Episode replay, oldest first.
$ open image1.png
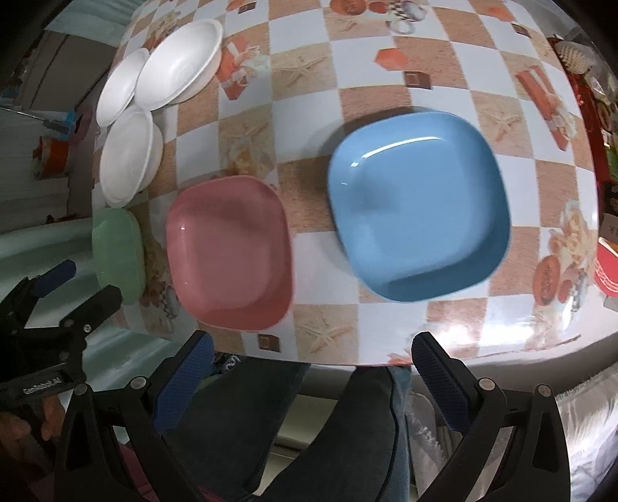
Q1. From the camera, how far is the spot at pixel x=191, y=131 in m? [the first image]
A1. ~0.236 metres

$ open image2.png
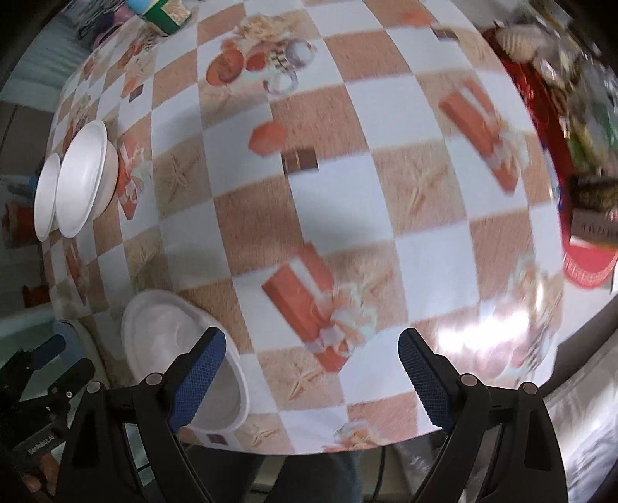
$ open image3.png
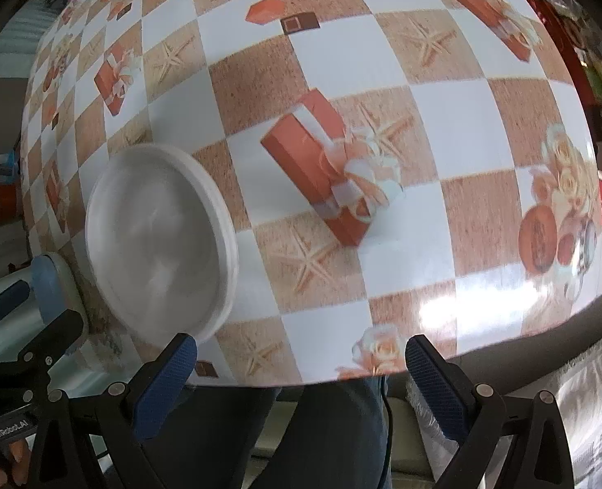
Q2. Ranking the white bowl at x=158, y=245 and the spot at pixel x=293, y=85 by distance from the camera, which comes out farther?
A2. the white bowl at x=158, y=245

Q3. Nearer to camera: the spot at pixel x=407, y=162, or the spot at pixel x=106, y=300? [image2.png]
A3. the spot at pixel x=407, y=162

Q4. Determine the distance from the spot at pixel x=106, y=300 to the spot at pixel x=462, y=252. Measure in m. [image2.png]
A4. ~0.421 metres

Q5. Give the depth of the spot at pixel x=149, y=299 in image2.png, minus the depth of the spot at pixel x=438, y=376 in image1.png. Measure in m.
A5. 0.113 metres

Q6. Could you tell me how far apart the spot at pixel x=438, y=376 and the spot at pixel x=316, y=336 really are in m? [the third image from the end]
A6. ~0.182 metres

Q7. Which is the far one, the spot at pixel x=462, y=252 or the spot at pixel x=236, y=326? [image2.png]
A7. the spot at pixel x=236, y=326

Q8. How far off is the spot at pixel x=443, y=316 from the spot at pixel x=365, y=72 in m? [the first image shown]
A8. ~0.256 metres

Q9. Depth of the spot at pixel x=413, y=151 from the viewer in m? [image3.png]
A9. ~0.139 metres

